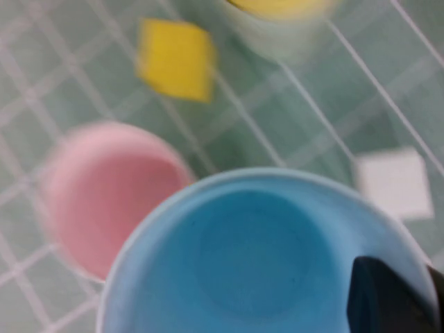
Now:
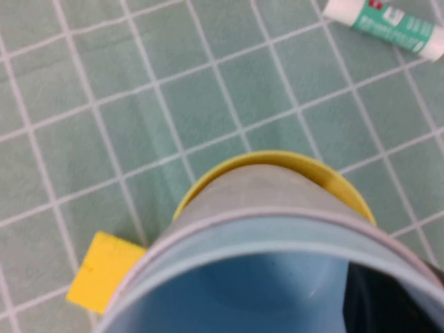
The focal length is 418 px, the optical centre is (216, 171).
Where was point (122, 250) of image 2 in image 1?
[189, 50]
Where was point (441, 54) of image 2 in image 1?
out of view
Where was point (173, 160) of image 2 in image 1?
out of view
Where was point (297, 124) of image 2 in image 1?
out of view
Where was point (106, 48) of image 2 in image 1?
out of view
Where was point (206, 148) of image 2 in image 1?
out of view
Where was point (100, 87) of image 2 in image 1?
out of view
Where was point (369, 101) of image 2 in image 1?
out of view
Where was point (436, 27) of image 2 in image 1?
out of view
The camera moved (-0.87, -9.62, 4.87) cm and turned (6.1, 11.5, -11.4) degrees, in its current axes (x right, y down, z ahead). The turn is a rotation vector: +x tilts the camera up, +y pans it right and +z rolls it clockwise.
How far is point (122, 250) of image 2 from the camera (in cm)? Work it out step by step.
In image 1: (189, 50)
Lens distortion: small
Without the rotation = (189, 50) rotated by (-6.1, -11.5, 11.4) degrees = (125, 83)
Disparity in y = 83 - 250 = -167 px
Pixels from centre = 83 - 171 = -88 px
Depth = (focal length * move down - pixels from centre * move ahead) / disparity = (418 * (-9.62) - (-88) * 4.87) / (-167) = (-4021.16 - (-428.56)) / (-167) = -3592.6 / (-167) = 21.5 cm
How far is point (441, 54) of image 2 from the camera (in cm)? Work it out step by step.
In image 1: out of view, so can't triangulate
Estimated depth: about 30.1 cm
